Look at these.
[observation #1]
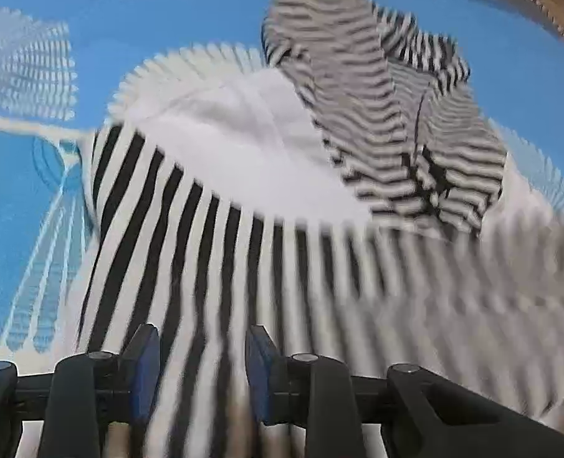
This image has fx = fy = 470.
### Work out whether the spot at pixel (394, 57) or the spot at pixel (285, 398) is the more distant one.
the spot at pixel (394, 57)

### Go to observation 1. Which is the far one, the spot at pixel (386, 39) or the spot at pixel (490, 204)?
the spot at pixel (386, 39)

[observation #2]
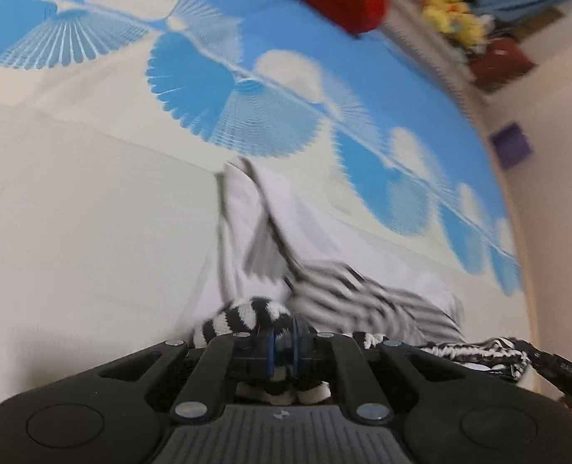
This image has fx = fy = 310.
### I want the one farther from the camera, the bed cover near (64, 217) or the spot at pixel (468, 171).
the spot at pixel (468, 171)

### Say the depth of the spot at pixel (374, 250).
40.3 centimetres

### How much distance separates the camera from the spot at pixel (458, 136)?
93.2 centimetres

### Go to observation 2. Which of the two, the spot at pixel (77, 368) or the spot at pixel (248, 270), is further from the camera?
the spot at pixel (248, 270)

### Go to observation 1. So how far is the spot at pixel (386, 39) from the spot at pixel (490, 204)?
21.8 centimetres

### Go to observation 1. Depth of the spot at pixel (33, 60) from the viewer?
31.7 centimetres

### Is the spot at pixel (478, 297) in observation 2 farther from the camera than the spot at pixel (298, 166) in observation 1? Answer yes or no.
yes

